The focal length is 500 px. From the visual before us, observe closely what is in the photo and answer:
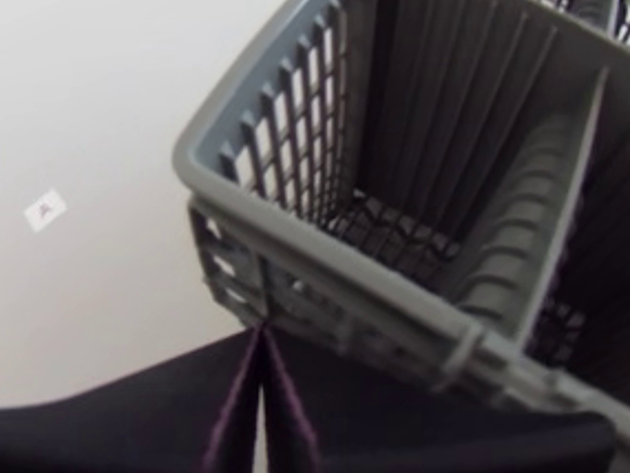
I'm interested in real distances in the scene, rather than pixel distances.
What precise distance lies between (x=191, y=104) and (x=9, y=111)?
10.3 cm

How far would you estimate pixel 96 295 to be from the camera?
18.4 centimetres

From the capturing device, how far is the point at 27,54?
0.800 feet

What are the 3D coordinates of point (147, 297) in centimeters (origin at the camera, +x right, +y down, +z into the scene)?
(-6.4, 2.4, 18.5)

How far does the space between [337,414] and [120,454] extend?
0.028 meters

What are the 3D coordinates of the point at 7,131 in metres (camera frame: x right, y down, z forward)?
(-0.157, -0.053, 0.219)

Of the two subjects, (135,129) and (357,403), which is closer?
(357,403)

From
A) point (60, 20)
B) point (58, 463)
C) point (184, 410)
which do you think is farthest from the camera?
point (60, 20)

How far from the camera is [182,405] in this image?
0.197 feet

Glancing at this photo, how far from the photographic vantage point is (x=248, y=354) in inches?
3.45

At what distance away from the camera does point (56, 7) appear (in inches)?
10.32

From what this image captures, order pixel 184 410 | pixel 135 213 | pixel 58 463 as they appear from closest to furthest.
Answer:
pixel 58 463
pixel 184 410
pixel 135 213

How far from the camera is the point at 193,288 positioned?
18.7 centimetres

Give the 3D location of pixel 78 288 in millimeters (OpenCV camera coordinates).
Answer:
(-95, 22, 185)

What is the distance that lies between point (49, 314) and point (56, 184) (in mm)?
63

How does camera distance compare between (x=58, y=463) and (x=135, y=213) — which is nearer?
(x=58, y=463)

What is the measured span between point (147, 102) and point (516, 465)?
22.8 centimetres

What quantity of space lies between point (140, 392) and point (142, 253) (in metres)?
0.139

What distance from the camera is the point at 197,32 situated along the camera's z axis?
0.249 metres

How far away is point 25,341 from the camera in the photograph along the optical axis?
0.174 metres

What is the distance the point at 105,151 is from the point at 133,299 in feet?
0.247

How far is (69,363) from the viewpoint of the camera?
17.2 cm

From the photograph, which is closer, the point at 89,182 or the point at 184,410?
the point at 184,410
